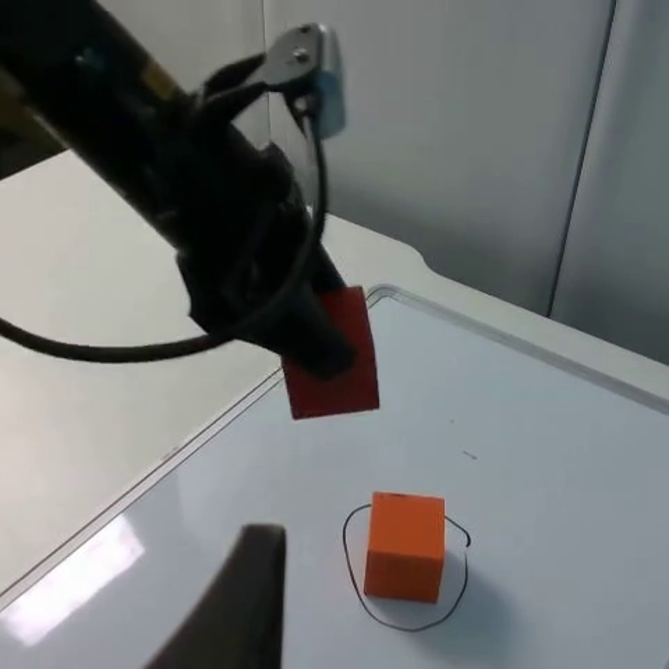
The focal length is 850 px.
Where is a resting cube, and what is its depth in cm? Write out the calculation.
Position in the image: (406, 533)
Endpoints: (401, 598), (411, 495)
Size in pixels = √((411 − 401)² + (598 − 495)²) = 103 px
True size ≈ 6.8 cm
Distance from the camera = focal length × true size ÷ size in pixels = 850 × 6.8 ÷ 103 = 56.1 cm
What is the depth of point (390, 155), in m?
0.924
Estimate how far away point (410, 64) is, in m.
0.845
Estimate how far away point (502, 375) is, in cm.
74.2
